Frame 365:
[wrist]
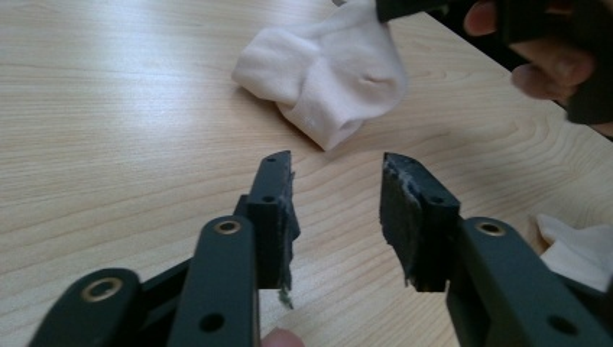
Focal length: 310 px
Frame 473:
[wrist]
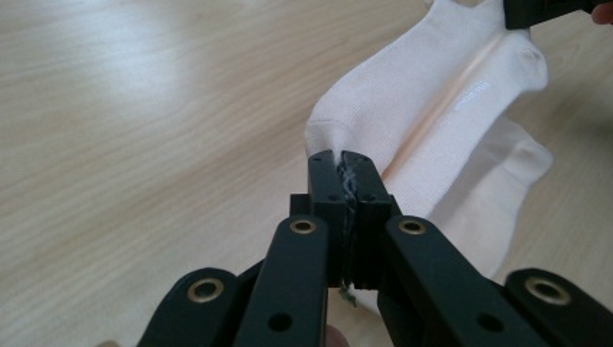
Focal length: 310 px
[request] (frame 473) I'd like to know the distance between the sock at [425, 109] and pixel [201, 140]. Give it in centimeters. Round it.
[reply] Roughly 13 cm
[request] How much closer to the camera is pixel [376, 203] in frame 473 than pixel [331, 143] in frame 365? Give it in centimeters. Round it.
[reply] 11 cm
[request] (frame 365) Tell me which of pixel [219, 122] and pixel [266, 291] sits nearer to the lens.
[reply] Pixel [266, 291]
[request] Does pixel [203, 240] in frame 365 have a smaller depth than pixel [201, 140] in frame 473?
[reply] Yes
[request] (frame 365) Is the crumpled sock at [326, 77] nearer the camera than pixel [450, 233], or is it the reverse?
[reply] Pixel [450, 233]
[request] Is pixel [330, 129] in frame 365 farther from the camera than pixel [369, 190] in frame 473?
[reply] Yes
